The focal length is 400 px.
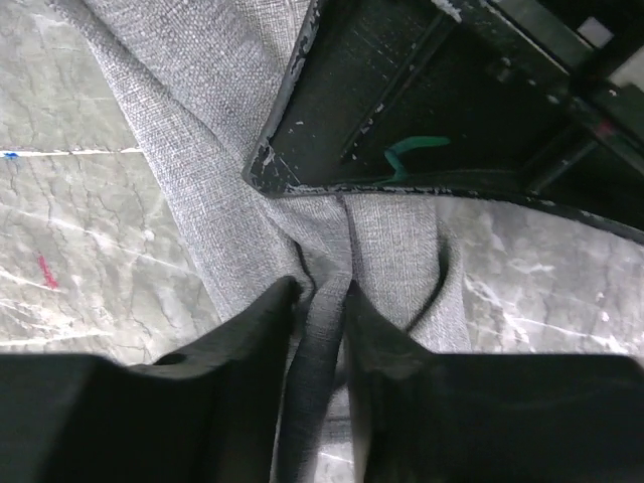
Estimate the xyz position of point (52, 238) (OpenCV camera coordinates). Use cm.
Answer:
(-10.8, 0.0, 15.3)

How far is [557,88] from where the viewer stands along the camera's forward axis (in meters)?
0.068

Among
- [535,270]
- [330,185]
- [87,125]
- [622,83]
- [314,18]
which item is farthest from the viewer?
[535,270]

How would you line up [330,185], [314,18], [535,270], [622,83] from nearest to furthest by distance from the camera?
[622,83] < [314,18] < [330,185] < [535,270]

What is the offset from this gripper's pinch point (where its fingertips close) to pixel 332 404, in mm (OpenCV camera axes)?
(6, 50, 14)

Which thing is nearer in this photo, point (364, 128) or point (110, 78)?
point (364, 128)

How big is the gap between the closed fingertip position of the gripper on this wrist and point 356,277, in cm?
1.6

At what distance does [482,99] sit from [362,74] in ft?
0.089

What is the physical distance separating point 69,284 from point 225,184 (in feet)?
0.266

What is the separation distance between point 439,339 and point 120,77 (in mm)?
143

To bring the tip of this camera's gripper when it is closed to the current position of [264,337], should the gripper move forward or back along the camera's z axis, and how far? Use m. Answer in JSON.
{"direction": "back", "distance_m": 0.059}

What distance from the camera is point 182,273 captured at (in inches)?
6.28

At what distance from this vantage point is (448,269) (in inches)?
5.91

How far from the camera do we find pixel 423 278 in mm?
145

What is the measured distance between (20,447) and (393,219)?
0.121 m

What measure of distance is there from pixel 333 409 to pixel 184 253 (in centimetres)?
8.9

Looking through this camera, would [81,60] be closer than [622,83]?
No

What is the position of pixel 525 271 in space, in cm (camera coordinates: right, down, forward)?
(8.2, 1.3, 16.4)

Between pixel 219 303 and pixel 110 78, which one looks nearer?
pixel 110 78

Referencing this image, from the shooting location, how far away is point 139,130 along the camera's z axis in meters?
0.134

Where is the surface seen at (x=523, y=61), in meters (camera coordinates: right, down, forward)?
(0.034, -0.031, 0.068)

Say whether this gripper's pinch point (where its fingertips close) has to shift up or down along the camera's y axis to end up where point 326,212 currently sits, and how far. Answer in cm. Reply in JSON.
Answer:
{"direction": "up", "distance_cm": 2.8}

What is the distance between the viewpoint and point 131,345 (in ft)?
0.561

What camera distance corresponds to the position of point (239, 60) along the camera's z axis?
123mm

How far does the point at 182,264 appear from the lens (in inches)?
6.23

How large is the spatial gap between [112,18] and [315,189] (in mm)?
79

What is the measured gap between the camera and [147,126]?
133 millimetres
